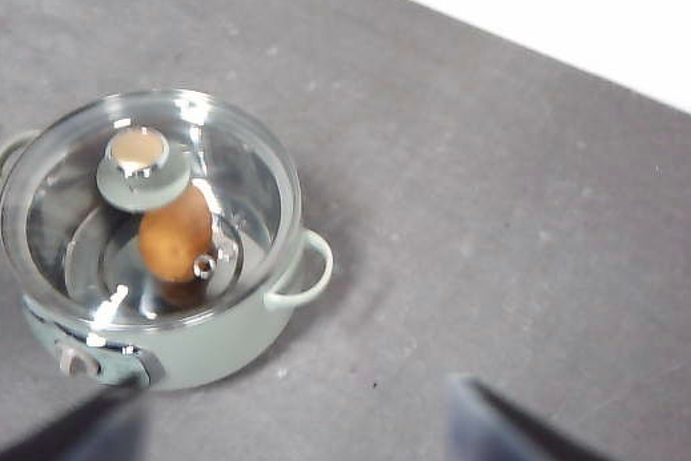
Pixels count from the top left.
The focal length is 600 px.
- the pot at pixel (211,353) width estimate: 9.2 inches
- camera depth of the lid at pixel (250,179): 21.3 inches
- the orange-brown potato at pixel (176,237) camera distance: 19.8 inches
